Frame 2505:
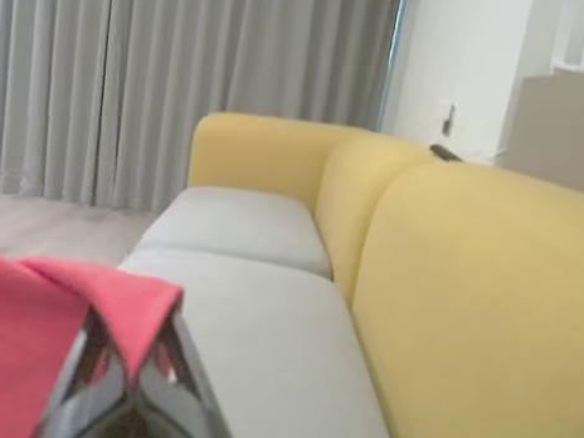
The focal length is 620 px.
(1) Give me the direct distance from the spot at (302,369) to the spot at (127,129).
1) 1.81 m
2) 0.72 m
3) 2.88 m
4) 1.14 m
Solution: 3
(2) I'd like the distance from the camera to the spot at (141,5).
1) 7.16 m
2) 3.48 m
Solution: 2
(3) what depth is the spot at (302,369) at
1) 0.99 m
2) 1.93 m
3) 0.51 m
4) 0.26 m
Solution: 1
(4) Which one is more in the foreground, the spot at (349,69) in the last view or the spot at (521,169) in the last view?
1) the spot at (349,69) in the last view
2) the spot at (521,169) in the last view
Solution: 2
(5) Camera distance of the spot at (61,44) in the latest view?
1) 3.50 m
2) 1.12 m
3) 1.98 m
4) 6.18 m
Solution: 1
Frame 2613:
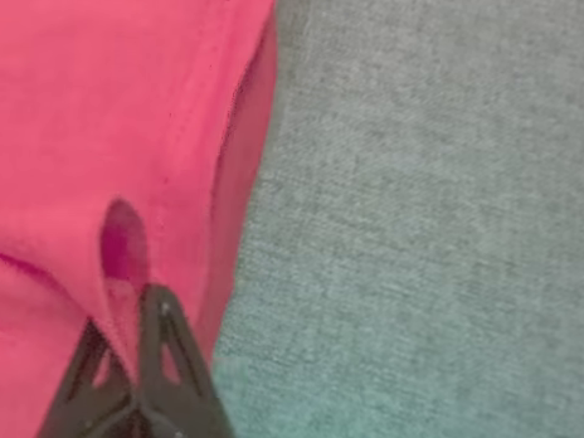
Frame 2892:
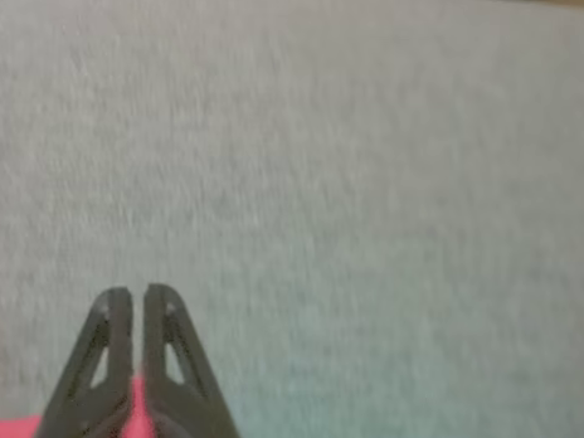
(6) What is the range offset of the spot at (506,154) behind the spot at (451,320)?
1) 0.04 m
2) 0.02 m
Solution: 1
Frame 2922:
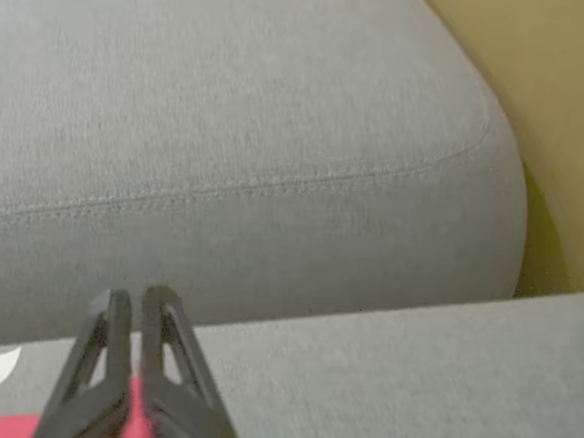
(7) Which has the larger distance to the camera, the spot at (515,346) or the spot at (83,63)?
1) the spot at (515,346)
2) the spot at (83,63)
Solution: 2
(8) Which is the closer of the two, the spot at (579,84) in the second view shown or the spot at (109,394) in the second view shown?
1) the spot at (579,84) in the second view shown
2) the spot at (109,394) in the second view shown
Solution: 2
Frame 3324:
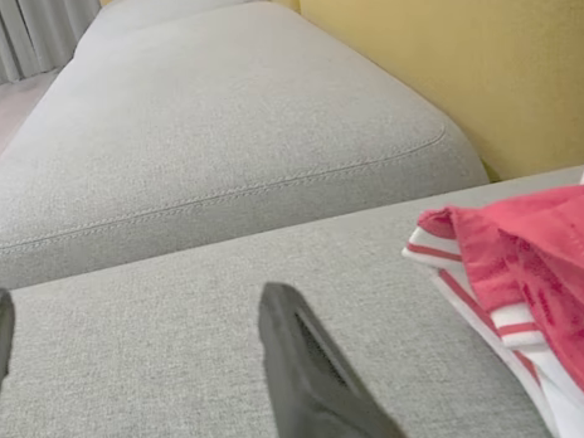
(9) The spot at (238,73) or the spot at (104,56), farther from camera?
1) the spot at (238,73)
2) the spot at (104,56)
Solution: 2
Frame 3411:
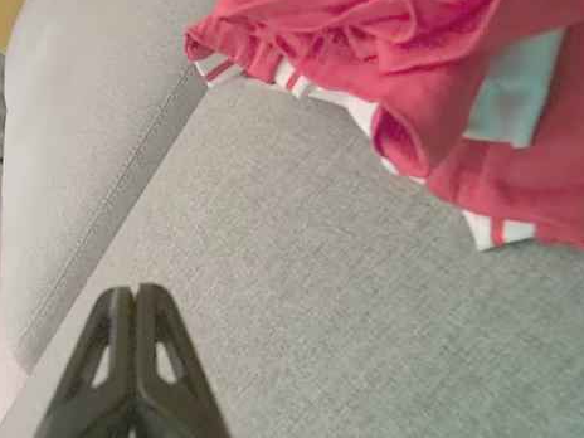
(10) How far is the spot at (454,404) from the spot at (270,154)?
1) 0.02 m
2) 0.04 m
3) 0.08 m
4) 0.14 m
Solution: 4
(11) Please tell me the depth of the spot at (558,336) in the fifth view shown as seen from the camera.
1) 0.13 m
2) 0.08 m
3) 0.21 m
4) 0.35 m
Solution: 3
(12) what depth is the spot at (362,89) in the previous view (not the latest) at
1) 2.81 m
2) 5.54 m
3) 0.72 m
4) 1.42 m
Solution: 3
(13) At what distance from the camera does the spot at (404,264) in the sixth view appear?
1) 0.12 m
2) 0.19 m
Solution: 2
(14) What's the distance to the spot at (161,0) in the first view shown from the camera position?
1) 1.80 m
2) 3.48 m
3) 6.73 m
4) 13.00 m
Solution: 2
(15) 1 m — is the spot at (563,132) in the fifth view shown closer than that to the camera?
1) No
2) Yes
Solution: 2
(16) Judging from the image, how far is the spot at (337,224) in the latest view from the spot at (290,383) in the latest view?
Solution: 0.06 m
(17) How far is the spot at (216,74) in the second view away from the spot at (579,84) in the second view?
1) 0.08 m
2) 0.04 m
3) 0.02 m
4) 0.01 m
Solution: 1
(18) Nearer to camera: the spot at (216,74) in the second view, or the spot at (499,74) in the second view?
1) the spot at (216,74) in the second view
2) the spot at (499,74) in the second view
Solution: 1
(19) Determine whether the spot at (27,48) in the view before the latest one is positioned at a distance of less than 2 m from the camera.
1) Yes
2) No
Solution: 2
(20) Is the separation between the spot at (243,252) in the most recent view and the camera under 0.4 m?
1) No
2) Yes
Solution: 2
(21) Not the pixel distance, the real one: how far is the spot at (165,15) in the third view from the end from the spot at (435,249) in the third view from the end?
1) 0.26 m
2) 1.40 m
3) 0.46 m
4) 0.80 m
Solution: 1
